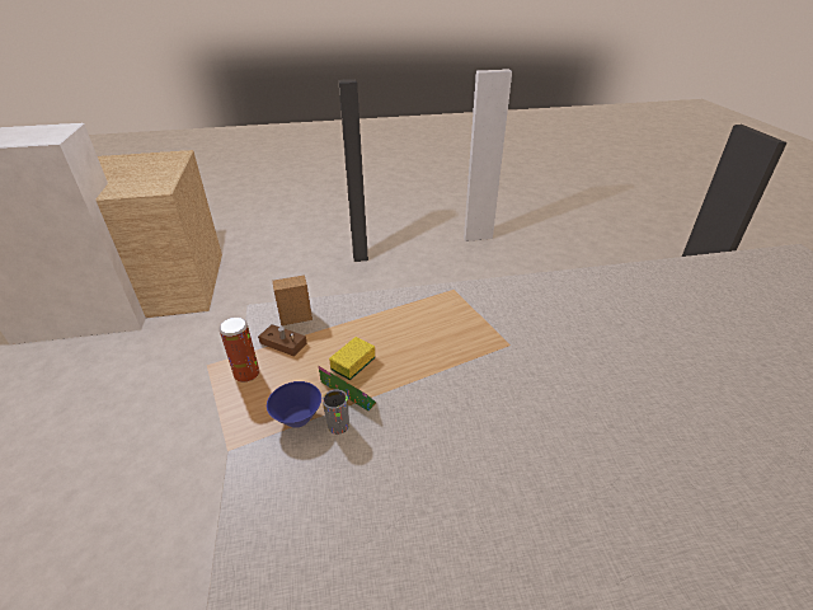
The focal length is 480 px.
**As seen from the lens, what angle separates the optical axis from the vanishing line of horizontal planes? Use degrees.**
37 deg

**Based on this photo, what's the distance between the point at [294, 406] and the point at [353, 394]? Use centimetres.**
11.7 cm

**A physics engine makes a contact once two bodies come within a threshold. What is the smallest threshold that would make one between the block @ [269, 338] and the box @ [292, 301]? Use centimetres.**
2.3 cm

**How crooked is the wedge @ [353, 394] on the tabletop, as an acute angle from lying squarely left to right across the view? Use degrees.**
37 deg

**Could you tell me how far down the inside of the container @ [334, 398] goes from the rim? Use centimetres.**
6.5 cm

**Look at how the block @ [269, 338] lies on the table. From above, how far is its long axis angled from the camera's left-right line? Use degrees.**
27 deg

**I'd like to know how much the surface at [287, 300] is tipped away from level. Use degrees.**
90 deg

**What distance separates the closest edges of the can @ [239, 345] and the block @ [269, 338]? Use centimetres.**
6.1 cm

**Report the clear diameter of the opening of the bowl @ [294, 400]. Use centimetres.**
9.7 cm

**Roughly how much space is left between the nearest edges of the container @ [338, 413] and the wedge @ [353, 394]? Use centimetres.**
3.7 cm

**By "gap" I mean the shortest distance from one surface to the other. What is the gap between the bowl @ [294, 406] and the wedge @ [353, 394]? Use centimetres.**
4.3 cm

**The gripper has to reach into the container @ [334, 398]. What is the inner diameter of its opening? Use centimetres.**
3.9 cm

